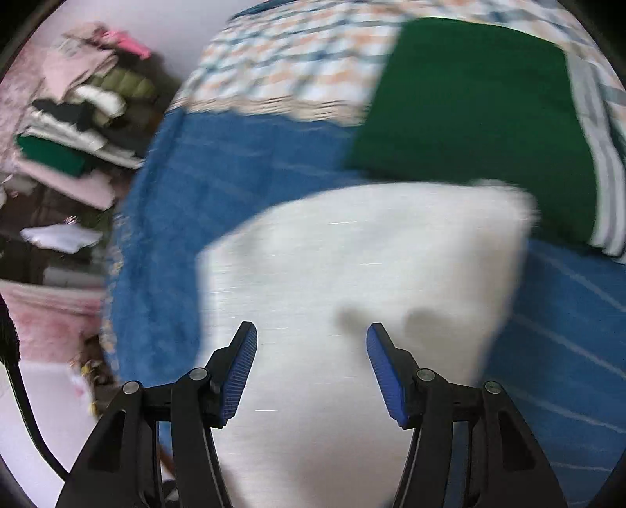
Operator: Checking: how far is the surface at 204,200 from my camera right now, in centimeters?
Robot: The distance between the lens and the surface at 204,200 is 27.6 centimeters.
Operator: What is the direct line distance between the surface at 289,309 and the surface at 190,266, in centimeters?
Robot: From the surface at 289,309 to the surface at 190,266 it is 15.0 centimeters.
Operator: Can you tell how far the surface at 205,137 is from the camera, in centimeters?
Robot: The distance between the lens and the surface at 205,137 is 30.6 centimeters.
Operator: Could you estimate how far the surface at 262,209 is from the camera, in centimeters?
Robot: In this image, the depth of the surface at 262,209 is roughly 22.7 centimeters.
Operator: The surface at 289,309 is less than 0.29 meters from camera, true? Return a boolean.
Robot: True
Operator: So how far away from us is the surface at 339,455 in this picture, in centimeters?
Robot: The distance between the lens and the surface at 339,455 is 15.8 centimeters.
